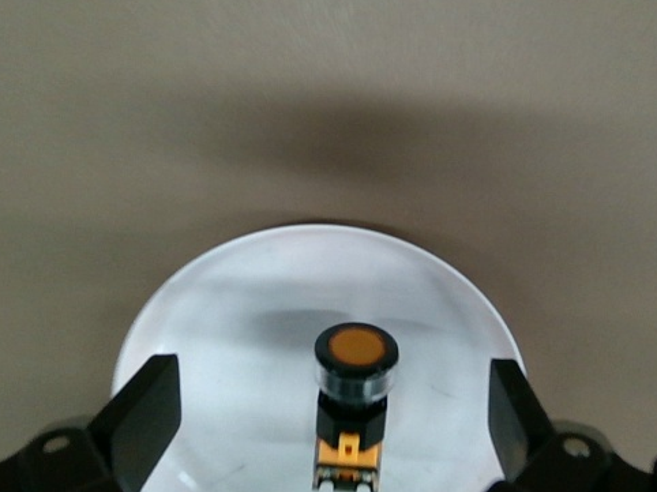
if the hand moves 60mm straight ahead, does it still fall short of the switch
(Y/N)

N

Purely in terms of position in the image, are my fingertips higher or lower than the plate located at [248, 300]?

Lower

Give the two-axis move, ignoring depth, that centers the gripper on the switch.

Right 4mm, down 27mm

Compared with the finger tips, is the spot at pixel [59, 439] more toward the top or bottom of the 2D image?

Bottom

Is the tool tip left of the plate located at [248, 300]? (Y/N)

N

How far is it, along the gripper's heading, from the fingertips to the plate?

71mm

